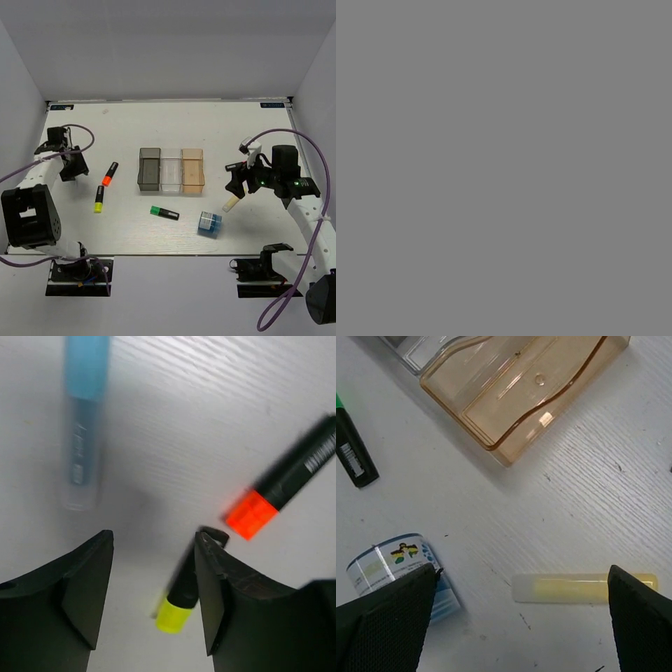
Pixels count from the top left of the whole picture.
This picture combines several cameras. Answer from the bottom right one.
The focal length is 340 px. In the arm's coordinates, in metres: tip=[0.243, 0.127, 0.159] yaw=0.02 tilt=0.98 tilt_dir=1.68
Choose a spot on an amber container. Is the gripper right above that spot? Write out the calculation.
Amber container: at (526, 380)
Where the gripper would land: (549, 568)
Offset right in the picture ≈ -0.022 m
Offset up in the picture ≈ 0.167 m
Picture right, in the arm's axes = (cos(yaw), sin(yaw)) = (cos(0.02), sin(0.02)) = (1.000, 0.020)
Picture up, in the arm's axes = (-sin(yaw), cos(yaw)) = (-0.020, 1.000)
Move = offset right * picture right + offset up * picture up = -0.022 * (1.000, 0.020) + 0.167 * (-0.020, 1.000) = (-0.025, 0.167) m
Target = tip + move = (0.243, 0.127) + (-0.025, 0.167) = (0.218, 0.294) m
Distance to move = sqrt((-0.025)^2 + 0.167^2) = 0.169 m
Lined up (within 0.02 m)? 0.169 >= 0.02, so no
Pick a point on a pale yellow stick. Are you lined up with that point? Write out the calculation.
Pale yellow stick: at (582, 588)
Where the gripper would land: (549, 568)
Offset right in the picture ≈ 0.028 m
Offset up in the picture ≈ -0.016 m
Picture right, in the arm's axes = (cos(yaw), sin(yaw)) = (cos(0.02), sin(0.02)) = (1.000, 0.020)
Picture up, in the arm's axes = (-sin(yaw), cos(yaw)) = (-0.020, 1.000)
Move = offset right * picture right + offset up * picture up = 0.028 * (1.000, 0.020) + (-0.016) * (-0.020, 1.000) = (0.028, -0.015) m
Target = tip + move = (0.243, 0.127) + (0.028, -0.015) = (0.271, 0.112) m
Distance to move = sqrt(0.028^2 + (-0.015)^2) = 0.032 m
Lined up (within 0.02 m)? 0.032 >= 0.02, so no
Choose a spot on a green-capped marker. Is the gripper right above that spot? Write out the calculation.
Green-capped marker: at (343, 433)
Where the gripper would land: (549, 568)
Offset right in the picture ≈ -0.189 m
Offset up in the picture ≈ 0.120 m
Picture right, in the arm's axes = (cos(yaw), sin(yaw)) = (cos(0.02), sin(0.02)) = (1.000, 0.020)
Picture up, in the arm's axes = (-sin(yaw), cos(yaw)) = (-0.020, 1.000)
Move = offset right * picture right + offset up * picture up = -0.189 * (1.000, 0.020) + 0.120 * (-0.020, 1.000) = (-0.191, 0.116) m
Target = tip + move = (0.243, 0.127) + (-0.191, 0.116) = (0.052, 0.243) m
Distance to move = sqrt((-0.191)^2 + 0.116^2) = 0.223 m
Lined up (within 0.02 m)? 0.223 >= 0.02, so no
